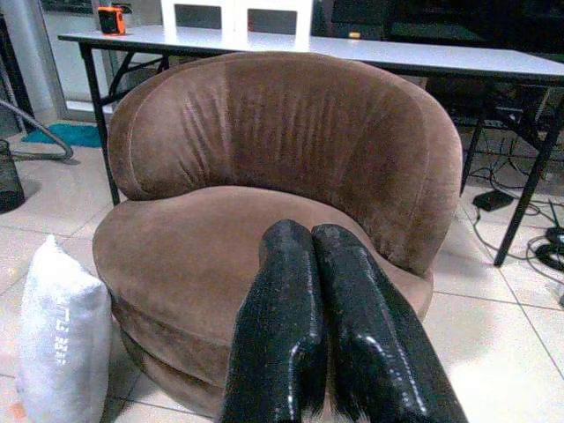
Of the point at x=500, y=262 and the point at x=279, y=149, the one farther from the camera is the point at x=500, y=262.
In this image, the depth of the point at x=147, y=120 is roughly 85.7 cm.
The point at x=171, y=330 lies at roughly 61.8 cm from the camera.
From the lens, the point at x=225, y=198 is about 90.2 cm away.
